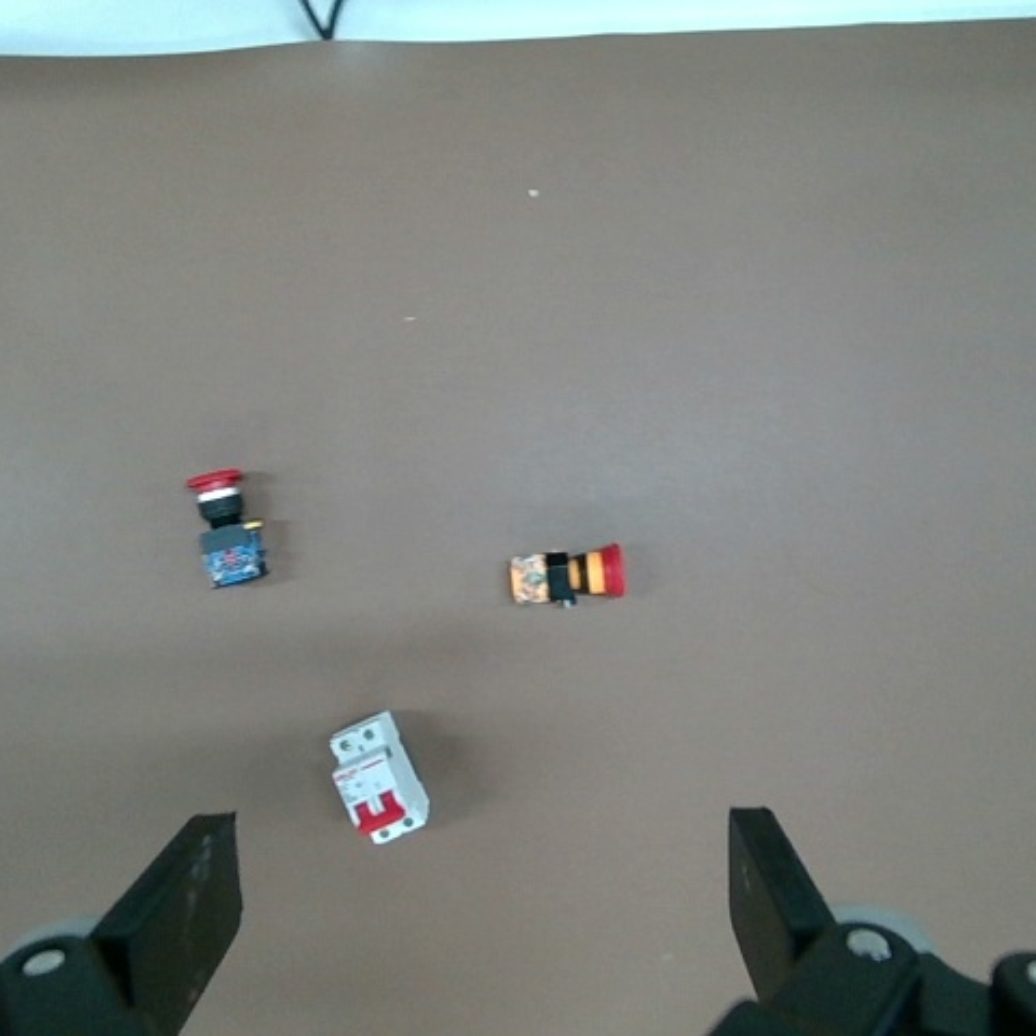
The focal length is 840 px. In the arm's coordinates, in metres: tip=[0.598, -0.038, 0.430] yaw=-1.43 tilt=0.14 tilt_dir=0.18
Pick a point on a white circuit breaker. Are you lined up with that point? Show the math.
White circuit breaker: at (376, 782)
Where the gripper would land: (521, 622)
Error right in the image ≈ -0.092 m
Error up in the image ≈ -0.096 m
Image right, in the arm's axes = (cos(yaw), sin(yaw)) = (cos(-1.43), sin(-1.43)) = (0.140, -0.990)
Image up, in the arm's axes = (-sin(yaw), cos(yaw)) = (0.990, 0.140)
Move = error right × image right + error up × image up = -0.092 × (0.140, -0.990) + (-0.096) × (0.990, 0.140) = (-0.108, 0.078) m
Target = tip + move = (0.598, -0.038) + (-0.108, 0.078) = (0.490, 0.040) m
Length of the move = √((-0.108)² + 0.078²) = 0.133 m
Lined up (within 0.02 m)? 0.133 ≥ 0.02, so no
